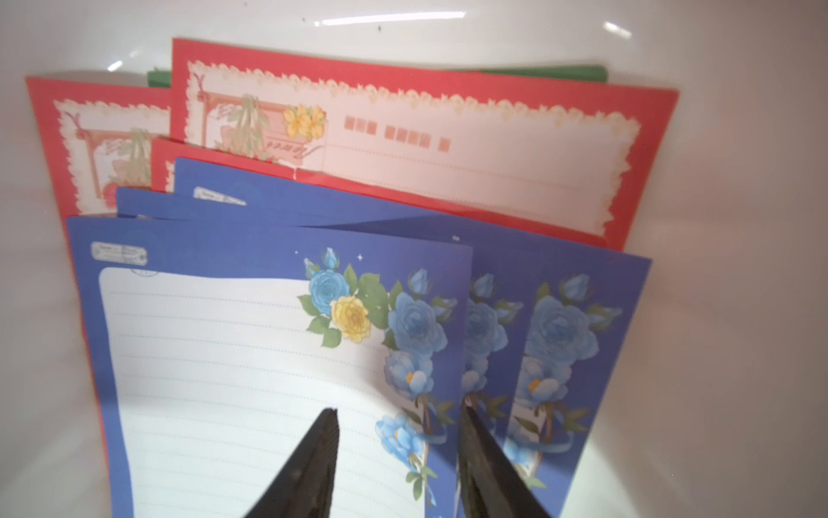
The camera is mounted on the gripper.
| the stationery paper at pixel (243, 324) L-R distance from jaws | 6.4 cm to the left. |
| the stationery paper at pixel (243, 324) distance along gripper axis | 3.1 cm. |
